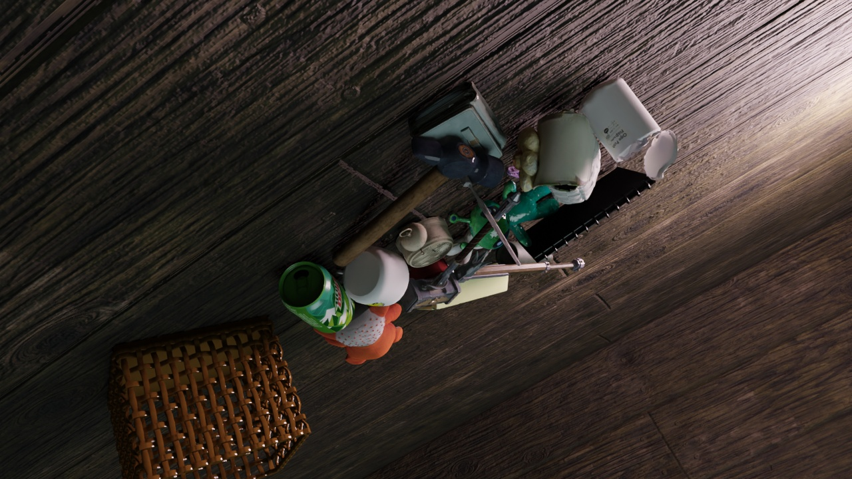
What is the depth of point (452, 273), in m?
0.962
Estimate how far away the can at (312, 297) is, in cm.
97.3
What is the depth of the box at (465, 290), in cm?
129.2
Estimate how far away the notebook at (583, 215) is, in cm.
106.7
